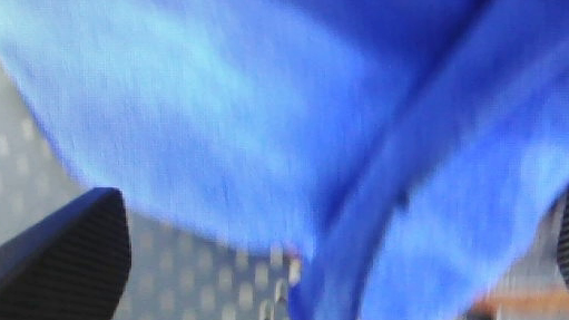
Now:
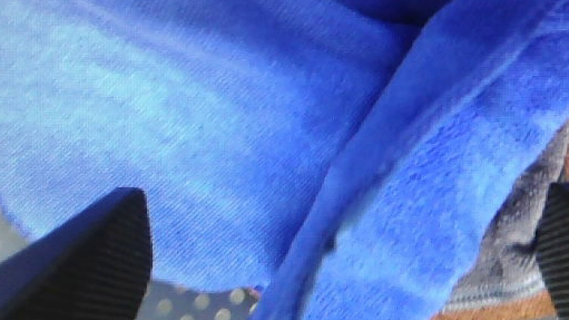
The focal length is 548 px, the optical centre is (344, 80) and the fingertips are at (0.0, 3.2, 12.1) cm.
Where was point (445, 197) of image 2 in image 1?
[509, 174]
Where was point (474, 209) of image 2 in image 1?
[537, 186]
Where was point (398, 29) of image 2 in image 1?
out of view
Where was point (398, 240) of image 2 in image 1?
[455, 215]
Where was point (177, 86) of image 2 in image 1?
[236, 34]
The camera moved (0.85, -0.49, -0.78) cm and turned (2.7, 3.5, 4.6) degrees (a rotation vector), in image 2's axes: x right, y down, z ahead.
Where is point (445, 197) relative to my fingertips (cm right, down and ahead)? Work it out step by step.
Same point in image 1: (509, 174)
Lens distortion: small
With the camera's turn undone = (509, 174) rotated by (-2.7, -3.5, -4.6) degrees = (482, 187)
Disparity in x = 482 − 445 = 37 px
Pixels from centre = 482 − 344 = 138 px
Depth = (focal length × move right − pixels from centre × move ahead) ÷ disparity = (548 × 0.85 − 138 × (-0.78)) ÷ 37 = (465.8 − (-107.64)) ÷ 37 = 573.44 ÷ 37 = 15.5 cm
Right of the camera = (x − centre x) × depth ÷ focal length = (445 − 344) × 15.5 ÷ 548 = 2.9 cm
Down from the camera = (y − centre y) × depth ÷ focal length = (197 − 80) × 15.5 ÷ 548 = 3.3 cm
From the fingertips = (right, down, depth) − fingertips = (2.9, 3.3, 15.5) − (0.0, 3.2, 12.1) = (2.9, 0.1, 3.4) cm
Between the fingers? no
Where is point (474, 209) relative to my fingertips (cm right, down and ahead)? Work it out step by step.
Same point in image 1: (537, 186)
Lens distortion: small
With the camera's turn undone = (537, 186) rotated by (-2.7, -3.5, -4.6) degrees = (511, 196)
Disparity in x = 511 − 474 = 37 px
Pixels from centre = 511 − 344 = 167 px
Depth = (focal length × move right − pixels from centre × move ahead) ÷ disparity = (548 × 0.85 − 167 × (-0.78)) ÷ 37 = (465.8 − (-130.26)) ÷ 37 = 596.06 ÷ 37 = 16.1 cm
Right of the camera = (x − centre x) × depth ÷ focal length = (474 − 344) × 16.1 ÷ 548 = 3.8 cm
Down from the camera = (y − centre y) × depth ÷ focal length = (209 − 80) × 16.1 ÷ 548 = 3.8 cm
From the fingertips = (right, down, depth) − fingertips = (3.8, 3.8, 16.1) − (0.0, 3.2, 12.1) = (3.8, 0.6, 4.0) cm
Between the fingers? no
